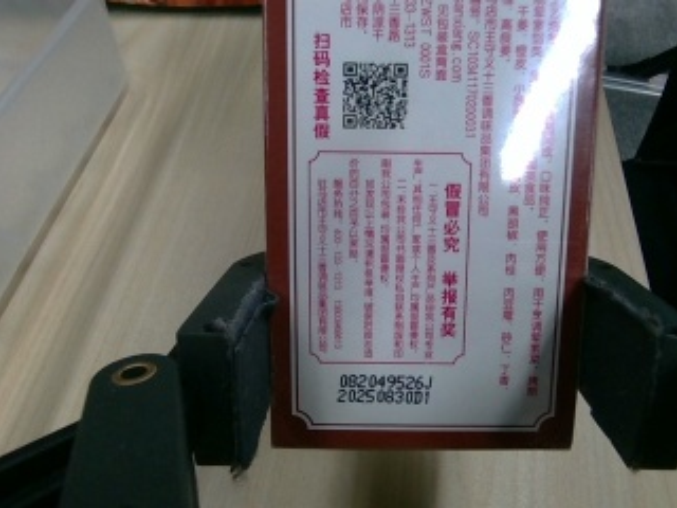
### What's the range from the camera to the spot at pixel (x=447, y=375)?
83 mm.

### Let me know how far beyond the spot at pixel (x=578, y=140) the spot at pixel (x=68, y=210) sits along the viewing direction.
110 mm.

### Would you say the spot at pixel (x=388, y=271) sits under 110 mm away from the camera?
Yes.

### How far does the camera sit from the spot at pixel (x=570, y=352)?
81 mm.

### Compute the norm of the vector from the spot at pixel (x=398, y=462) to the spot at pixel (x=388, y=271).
84 mm.

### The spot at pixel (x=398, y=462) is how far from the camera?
139 mm.

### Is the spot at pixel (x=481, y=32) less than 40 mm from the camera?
No.

